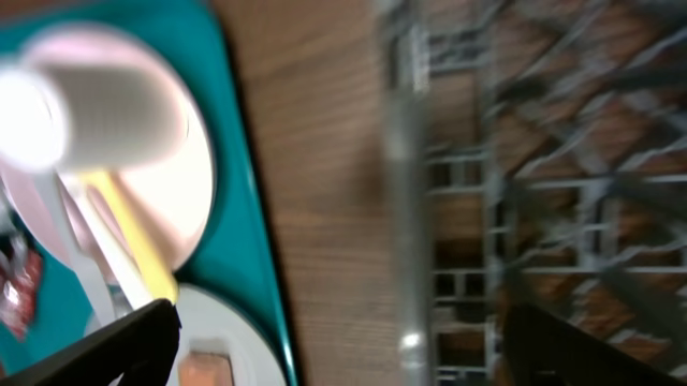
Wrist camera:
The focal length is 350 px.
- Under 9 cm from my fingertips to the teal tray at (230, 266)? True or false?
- false
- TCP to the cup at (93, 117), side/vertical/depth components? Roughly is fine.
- 13 cm to the left, 3 cm up and 11 cm forward from the fingertips.
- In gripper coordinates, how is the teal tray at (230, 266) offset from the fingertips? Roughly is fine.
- The hand-frame displacement from the fingertips to the teal tray at (230, 266) is 9 cm to the left, 9 cm down and 15 cm forward.
